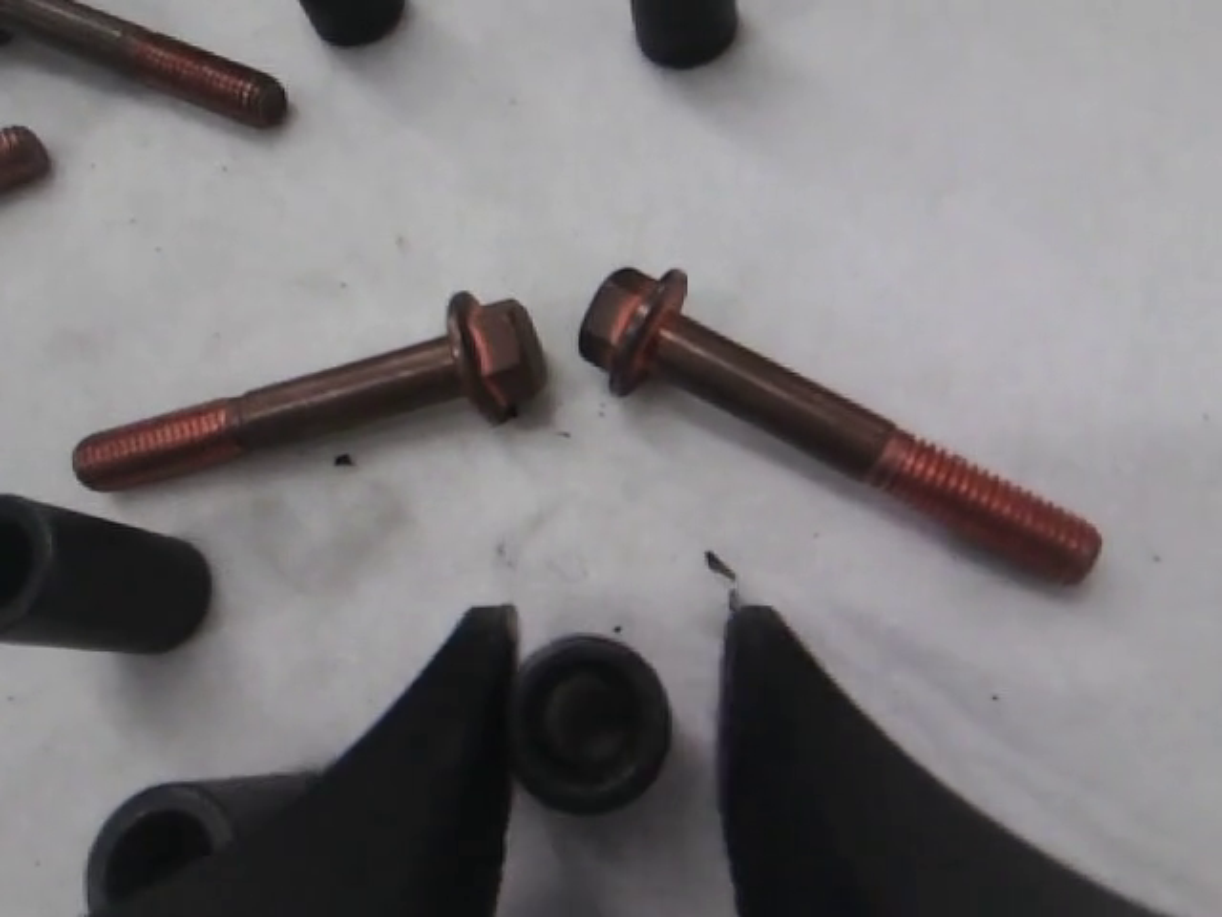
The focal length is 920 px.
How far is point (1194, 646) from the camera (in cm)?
11.3
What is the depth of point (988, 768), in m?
0.112
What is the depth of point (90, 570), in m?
0.112
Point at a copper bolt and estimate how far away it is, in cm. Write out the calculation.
Location: (638, 335)
Edge pixels: (591, 308), (1087, 521)
Size in pixels = sqrt((1087 - 591)^2 + (521 - 308)^2) = 540 px
Actual size ≈ 6.9 cm
Distance = focal length * actual size / size in pixels = 920 * 6.9 / 540 = 11.8 cm
